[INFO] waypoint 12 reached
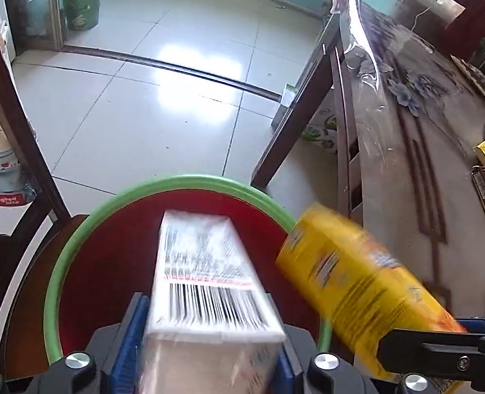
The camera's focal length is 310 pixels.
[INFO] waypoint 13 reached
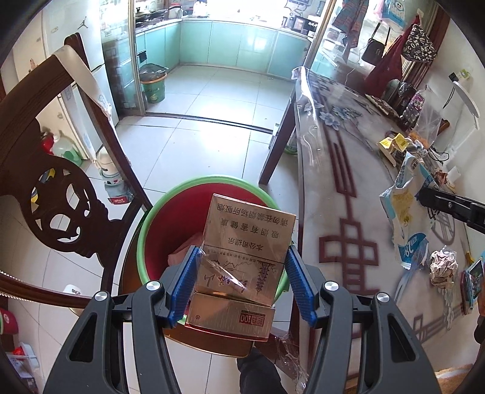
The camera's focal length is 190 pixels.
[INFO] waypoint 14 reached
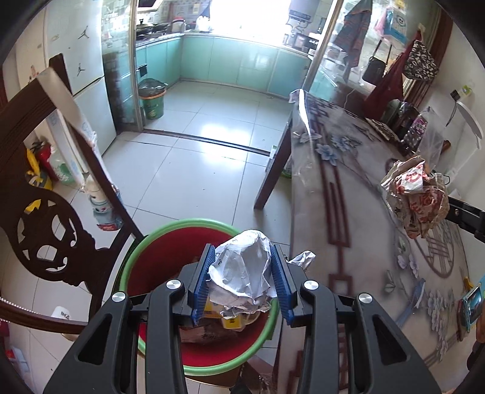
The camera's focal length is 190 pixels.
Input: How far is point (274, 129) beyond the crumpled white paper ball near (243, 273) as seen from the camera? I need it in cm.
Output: Estimated 163.1 centimetres.
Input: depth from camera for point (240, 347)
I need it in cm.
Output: Around 22.8 centimetres.
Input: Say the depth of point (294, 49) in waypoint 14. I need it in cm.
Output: About 165.9 centimetres from the camera.
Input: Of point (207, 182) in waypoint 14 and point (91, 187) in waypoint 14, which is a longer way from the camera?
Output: Point (207, 182) in waypoint 14.
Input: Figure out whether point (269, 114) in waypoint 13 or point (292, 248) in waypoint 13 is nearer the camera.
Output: It looks like point (292, 248) in waypoint 13 is nearer.
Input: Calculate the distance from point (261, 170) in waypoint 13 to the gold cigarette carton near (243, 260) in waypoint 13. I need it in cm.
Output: About 115.5 centimetres.
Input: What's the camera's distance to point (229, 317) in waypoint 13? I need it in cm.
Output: That's 10.2 centimetres.
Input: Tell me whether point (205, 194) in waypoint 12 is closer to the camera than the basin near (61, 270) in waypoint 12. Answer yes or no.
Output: no
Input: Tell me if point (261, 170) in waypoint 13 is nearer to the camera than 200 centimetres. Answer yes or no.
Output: yes
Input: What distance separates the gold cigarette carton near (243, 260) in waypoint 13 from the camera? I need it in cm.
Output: Around 11.0 centimetres.
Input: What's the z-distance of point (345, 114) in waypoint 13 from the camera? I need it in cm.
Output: It's 40.9 centimetres away.
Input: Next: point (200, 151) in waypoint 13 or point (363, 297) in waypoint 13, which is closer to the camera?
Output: Should be point (363, 297) in waypoint 13.
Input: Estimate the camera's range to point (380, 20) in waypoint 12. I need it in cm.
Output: Close to 53.8 centimetres.
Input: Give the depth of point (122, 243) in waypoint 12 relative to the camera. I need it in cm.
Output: It's roughly 28.3 centimetres from the lens.
